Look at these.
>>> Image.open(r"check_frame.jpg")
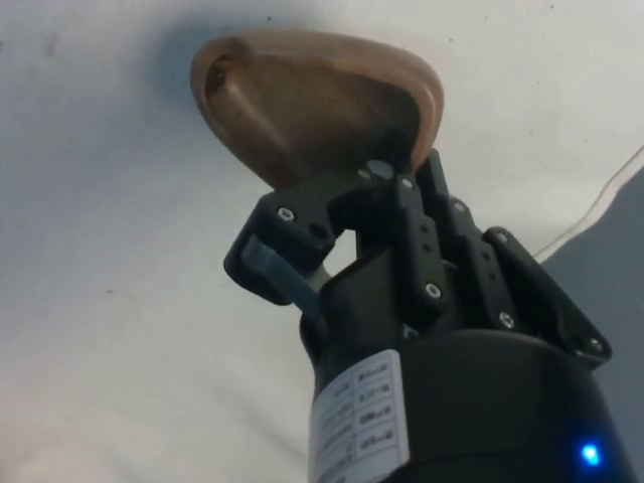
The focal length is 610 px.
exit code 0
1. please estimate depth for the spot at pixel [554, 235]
508 mm.
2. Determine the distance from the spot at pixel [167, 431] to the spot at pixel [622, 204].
418 mm.
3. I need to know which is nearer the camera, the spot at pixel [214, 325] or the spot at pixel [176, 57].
The spot at pixel [176, 57].
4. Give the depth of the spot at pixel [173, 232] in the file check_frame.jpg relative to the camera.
343 mm.
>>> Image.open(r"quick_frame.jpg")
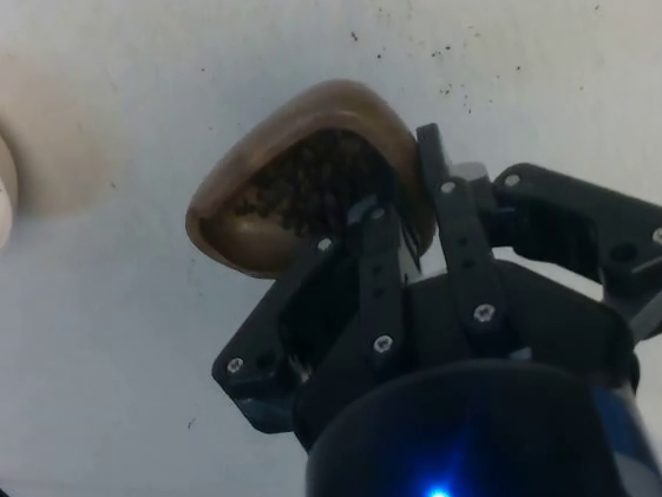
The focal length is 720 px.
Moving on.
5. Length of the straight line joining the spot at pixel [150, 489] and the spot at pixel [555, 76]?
523 mm.
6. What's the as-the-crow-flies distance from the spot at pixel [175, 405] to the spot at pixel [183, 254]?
169 mm.
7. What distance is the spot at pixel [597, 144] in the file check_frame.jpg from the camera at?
430 mm.
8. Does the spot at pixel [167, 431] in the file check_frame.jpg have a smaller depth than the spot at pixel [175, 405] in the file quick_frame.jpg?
Yes.
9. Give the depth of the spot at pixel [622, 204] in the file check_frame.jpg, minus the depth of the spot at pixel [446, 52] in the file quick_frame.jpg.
97 mm.
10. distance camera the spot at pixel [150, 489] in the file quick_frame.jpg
686 mm.
